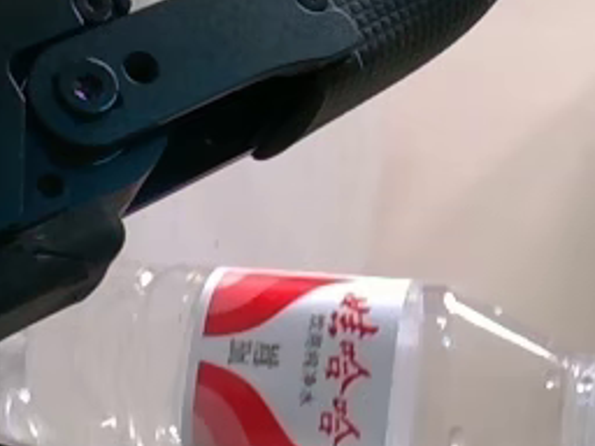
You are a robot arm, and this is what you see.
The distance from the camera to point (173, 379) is 0.22 m.
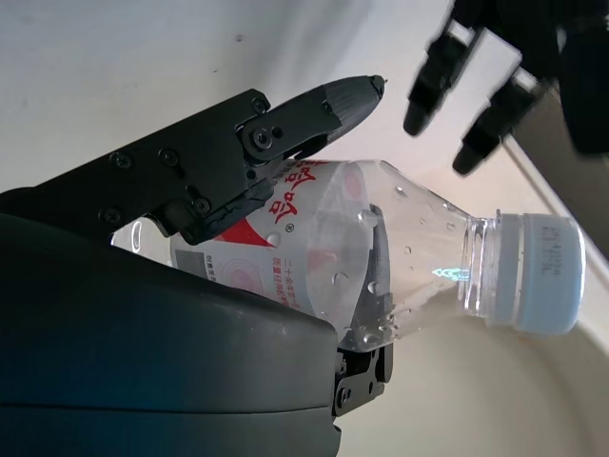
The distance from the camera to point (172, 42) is 0.21 m.
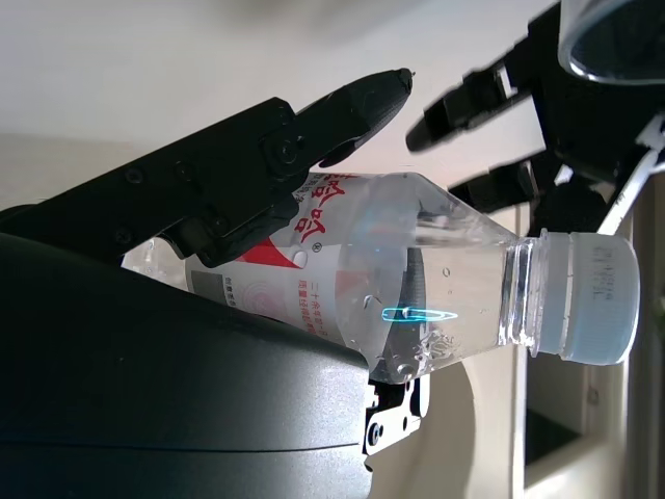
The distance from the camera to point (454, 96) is 0.24 m.
